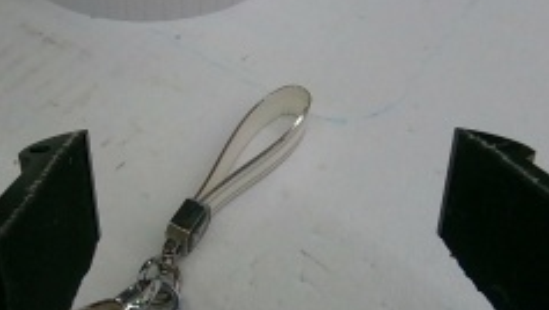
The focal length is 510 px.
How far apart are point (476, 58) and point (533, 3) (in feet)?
0.228

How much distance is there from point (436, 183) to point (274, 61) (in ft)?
0.325

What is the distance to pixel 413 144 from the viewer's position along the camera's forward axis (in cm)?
23.1

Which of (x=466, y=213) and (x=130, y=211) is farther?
(x=130, y=211)

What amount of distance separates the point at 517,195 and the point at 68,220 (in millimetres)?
81

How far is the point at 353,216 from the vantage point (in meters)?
0.203

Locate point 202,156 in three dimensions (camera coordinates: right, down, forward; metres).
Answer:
(-0.031, 0.001, 0.215)

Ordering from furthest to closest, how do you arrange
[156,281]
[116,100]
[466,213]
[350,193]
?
[116,100], [350,193], [156,281], [466,213]

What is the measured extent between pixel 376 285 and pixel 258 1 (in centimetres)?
17.7

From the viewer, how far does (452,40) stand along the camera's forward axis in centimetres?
28.1

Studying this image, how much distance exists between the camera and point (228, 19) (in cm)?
27.7

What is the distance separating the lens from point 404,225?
0.203 metres

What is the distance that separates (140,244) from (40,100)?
0.093 m

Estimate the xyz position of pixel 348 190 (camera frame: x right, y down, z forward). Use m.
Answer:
(0.030, 0.015, 0.210)

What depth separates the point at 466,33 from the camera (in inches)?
11.25

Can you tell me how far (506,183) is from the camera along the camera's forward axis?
9.3cm

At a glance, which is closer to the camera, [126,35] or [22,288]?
[22,288]

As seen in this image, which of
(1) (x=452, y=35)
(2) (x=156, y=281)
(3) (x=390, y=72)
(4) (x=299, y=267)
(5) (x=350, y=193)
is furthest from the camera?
(1) (x=452, y=35)

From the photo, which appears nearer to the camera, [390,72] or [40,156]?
[40,156]

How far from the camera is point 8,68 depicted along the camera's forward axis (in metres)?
0.238

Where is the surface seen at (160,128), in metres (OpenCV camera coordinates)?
(-0.051, -0.012, 0.223)

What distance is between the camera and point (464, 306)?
183mm

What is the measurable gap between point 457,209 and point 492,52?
199 millimetres
